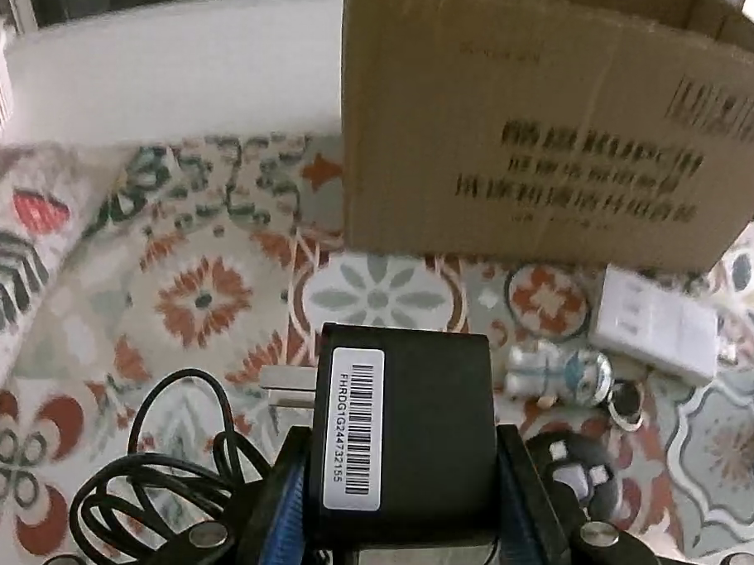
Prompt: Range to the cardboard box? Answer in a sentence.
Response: The depth is 18.9 cm.

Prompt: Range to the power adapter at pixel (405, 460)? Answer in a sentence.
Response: The depth is 10.5 cm.

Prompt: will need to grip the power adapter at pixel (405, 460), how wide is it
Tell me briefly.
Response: 4.0 cm or so.

